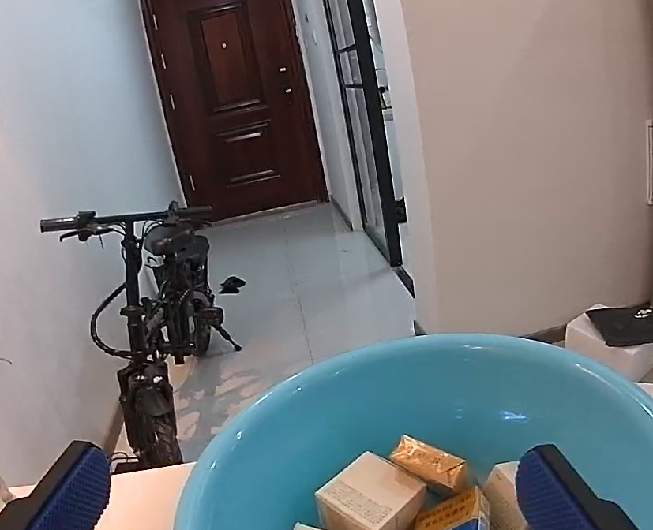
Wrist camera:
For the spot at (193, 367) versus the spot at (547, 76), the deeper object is the spot at (193, 367).
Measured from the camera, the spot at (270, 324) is 7.6 ft away.
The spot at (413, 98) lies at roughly 4.5 ft from the camera.
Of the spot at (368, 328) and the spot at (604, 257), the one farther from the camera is the spot at (368, 328).
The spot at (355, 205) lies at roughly 10.8 ft from the camera.
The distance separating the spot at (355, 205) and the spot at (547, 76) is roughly 6.5 ft.
